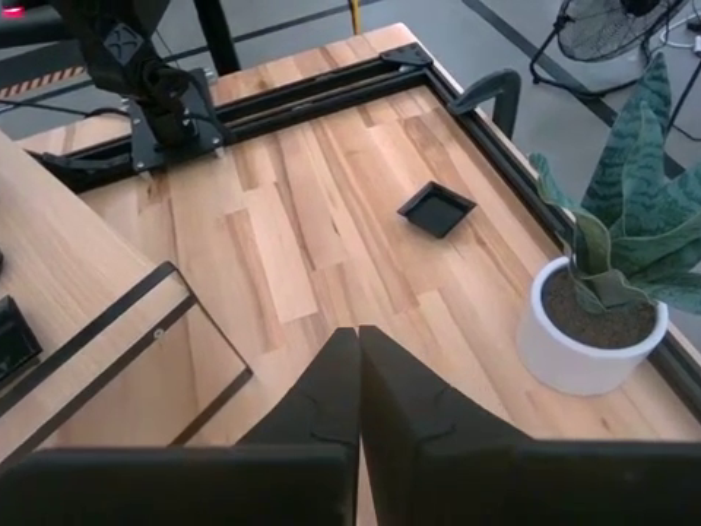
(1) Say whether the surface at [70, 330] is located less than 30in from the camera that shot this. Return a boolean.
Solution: True
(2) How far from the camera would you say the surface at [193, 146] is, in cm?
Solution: 62.9cm.
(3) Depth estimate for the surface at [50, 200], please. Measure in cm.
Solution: 39.8cm.
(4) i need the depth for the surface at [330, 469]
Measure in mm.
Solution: 34mm.
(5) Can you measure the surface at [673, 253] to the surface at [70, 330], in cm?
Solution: 39.8cm.
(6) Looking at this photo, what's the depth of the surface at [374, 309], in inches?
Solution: 18.7in.
